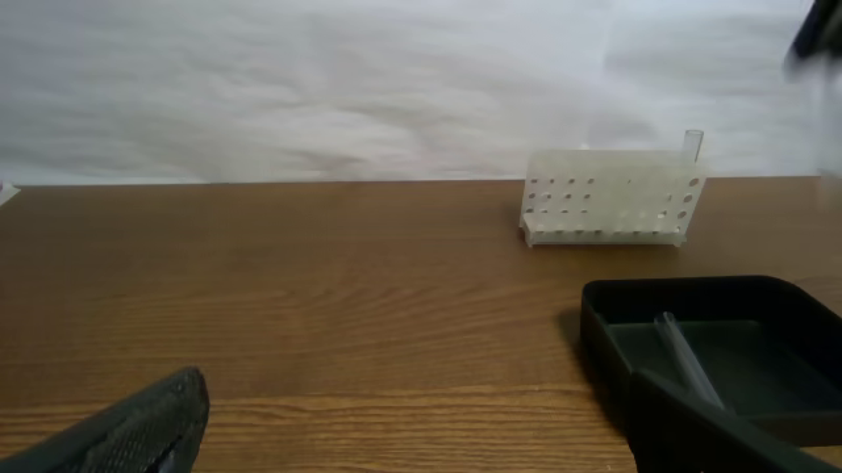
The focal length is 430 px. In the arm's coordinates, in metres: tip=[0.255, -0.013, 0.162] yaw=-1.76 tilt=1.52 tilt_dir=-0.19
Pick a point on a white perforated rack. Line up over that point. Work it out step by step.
White perforated rack: pixel (607, 196)
Going straight down, the gripper lands: below the picture
Offset right in the picture: about 0.199 m
Offset up in the picture: about 0.359 m
Picture right, in the arm's axes = (cos(yaw), sin(yaw)) = (cos(-1.76), sin(-1.76)) = (-0.188, -0.982)
Picture up, in the arm's axes = (-sin(yaw), cos(yaw)) = (0.982, -0.188)
Move = offset right * picture right + offset up * picture up = 0.199 * (-0.188, -0.982) + 0.359 * (0.982, -0.188) = (0.315, -0.263) m
Goal = tip + move = (0.255, -0.013) + (0.315, -0.263) = (0.570, -0.276) m
Length of the move = sqrt(0.315^2 + (-0.263)^2) = 0.410 m
Lined up to begin with (within 0.02 m)? 0.410 >= 0.02, so no
